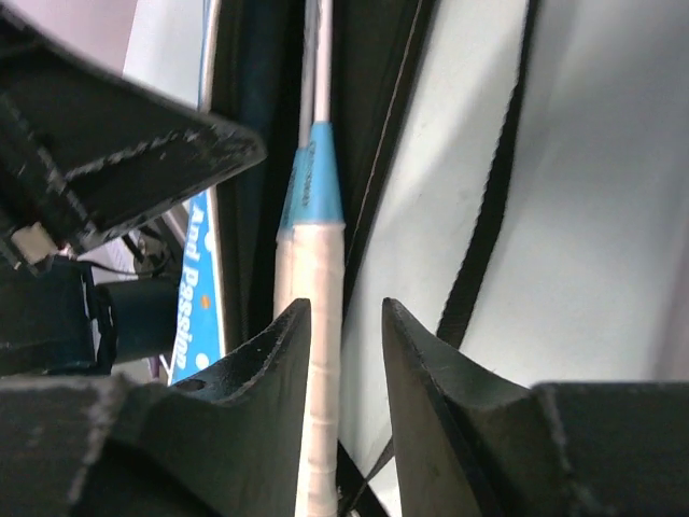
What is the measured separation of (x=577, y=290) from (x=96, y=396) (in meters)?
0.156

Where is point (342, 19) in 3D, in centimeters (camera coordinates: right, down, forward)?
(-0.3, -11.9, 20.6)

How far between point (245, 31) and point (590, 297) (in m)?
0.167

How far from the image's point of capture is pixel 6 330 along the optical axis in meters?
0.239

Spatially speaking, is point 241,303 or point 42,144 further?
point 241,303

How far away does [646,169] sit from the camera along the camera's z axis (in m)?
0.135

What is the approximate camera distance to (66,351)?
0.253 m

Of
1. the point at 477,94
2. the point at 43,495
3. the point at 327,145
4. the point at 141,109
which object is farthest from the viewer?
the point at 327,145

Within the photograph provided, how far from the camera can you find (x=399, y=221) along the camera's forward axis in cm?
20.3

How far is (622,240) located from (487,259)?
0.159 feet

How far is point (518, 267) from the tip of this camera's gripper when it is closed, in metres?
0.071

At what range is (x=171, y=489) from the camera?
0.142 ft

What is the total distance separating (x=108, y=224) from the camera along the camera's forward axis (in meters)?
0.149

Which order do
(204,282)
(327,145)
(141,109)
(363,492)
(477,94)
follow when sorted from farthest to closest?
(204,282), (363,492), (327,145), (477,94), (141,109)

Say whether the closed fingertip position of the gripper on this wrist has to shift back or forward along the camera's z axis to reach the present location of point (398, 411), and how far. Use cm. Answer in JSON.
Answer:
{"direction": "back", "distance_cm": 4.8}

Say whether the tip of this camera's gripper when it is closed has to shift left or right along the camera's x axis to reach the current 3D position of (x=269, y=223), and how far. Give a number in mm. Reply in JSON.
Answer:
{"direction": "left", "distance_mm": 36}

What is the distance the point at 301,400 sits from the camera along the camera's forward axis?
12.2 centimetres

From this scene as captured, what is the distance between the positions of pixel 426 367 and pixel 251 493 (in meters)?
0.040

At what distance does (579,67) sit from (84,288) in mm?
300

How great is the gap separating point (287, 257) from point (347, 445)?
0.116 meters

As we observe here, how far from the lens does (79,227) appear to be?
5.36 inches

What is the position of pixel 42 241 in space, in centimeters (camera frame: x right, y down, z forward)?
(-9.3, -0.6, 12.6)

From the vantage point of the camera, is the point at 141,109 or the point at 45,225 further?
the point at 141,109

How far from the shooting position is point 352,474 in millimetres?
234

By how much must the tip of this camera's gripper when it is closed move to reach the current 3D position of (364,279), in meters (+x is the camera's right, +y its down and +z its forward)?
(0.009, -0.007, 0.072)

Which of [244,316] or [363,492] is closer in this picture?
[244,316]

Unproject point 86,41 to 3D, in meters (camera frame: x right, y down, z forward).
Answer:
(-0.282, -0.236, 0.447)
